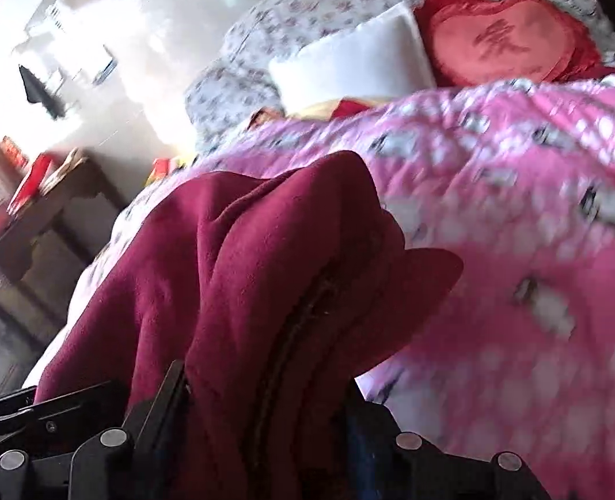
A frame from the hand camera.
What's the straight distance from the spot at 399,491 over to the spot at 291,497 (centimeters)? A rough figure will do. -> 3 cm
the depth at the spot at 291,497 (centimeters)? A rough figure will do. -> Depth: 8 cm.
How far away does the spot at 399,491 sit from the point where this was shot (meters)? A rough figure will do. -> That's 0.06 m.
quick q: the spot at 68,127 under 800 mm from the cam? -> No.
